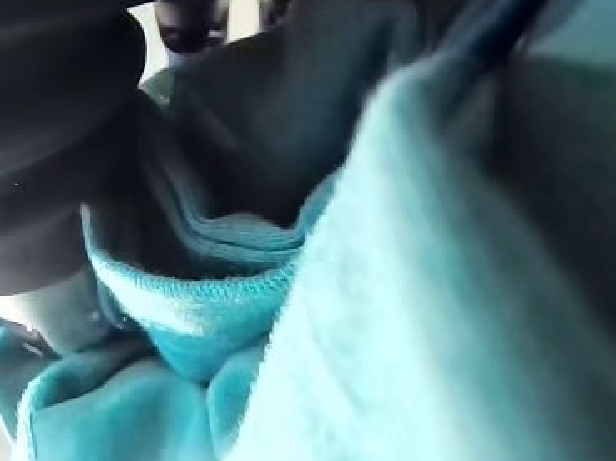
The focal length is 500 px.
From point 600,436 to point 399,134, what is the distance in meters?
0.03

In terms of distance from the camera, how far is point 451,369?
38mm

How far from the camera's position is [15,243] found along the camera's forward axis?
6.1cm

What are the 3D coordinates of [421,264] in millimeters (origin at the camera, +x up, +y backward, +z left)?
(-3, -39, -8)

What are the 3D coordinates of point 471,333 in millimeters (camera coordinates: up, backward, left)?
(-7, -37, -11)

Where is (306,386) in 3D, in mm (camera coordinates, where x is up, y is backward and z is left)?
(-15, -48, 0)

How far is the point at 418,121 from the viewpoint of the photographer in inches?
1.63

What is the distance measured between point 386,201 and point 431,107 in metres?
0.02

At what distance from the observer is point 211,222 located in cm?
6.4

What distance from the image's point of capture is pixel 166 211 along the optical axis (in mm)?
66

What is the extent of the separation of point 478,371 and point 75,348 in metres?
0.06

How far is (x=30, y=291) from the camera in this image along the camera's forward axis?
70mm

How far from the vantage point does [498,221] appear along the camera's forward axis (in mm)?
40

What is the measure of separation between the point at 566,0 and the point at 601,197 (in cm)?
1.7

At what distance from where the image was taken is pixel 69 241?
65 millimetres

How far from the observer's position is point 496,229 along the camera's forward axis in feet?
0.13
